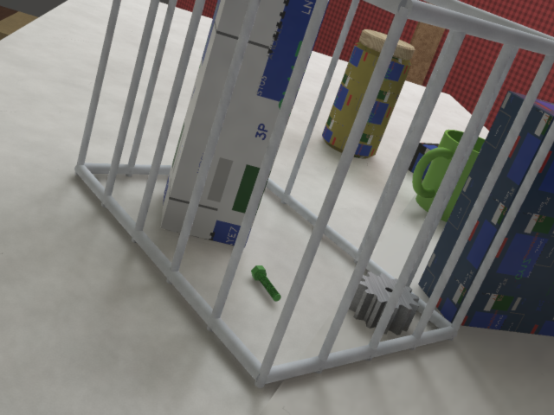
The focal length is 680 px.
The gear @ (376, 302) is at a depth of 0.474 meters.
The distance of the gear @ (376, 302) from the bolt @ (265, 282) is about 0.078 meters.
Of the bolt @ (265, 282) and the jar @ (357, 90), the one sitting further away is the jar.
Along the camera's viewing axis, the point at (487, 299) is 0.521 meters out.
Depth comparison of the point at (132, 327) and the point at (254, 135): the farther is the point at (254, 135).
